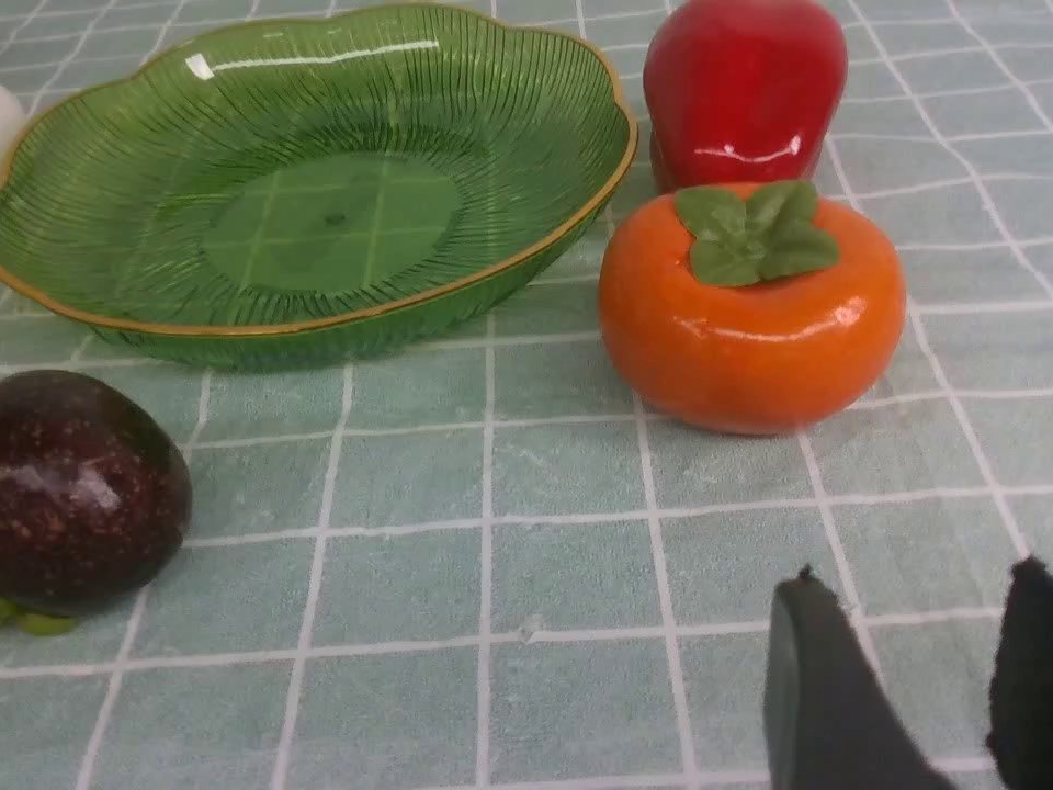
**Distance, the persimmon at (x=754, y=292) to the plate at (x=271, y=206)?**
The persimmon at (x=754, y=292) and the plate at (x=271, y=206) sit about 237 mm from each other.

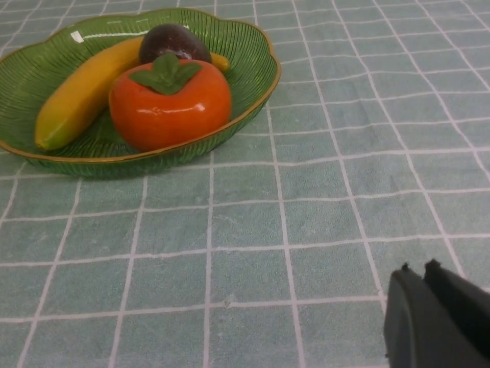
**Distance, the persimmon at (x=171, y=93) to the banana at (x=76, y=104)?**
The persimmon at (x=171, y=93) and the banana at (x=76, y=104) sit about 96 mm from each other.

